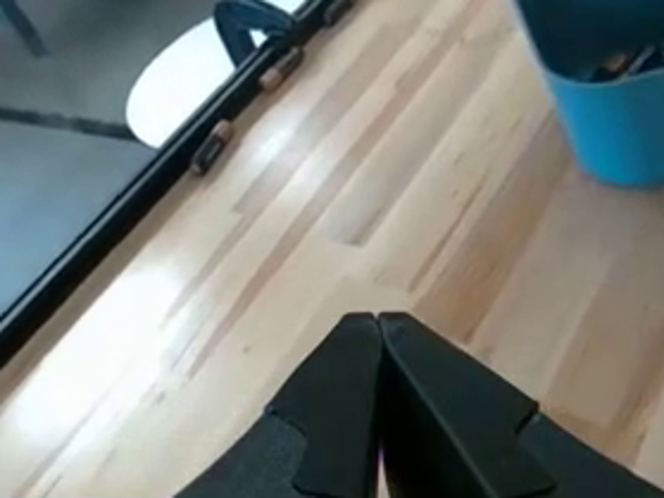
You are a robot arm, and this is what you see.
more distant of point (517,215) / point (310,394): Point (517,215).
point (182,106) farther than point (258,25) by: 16.8 in.
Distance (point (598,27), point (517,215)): 5.4 in.
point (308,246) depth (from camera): 18.3 in.
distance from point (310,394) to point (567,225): 13.7 in.
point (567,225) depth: 15.8 in.
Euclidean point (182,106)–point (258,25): 17.8 in.
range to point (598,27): 18.2 in.
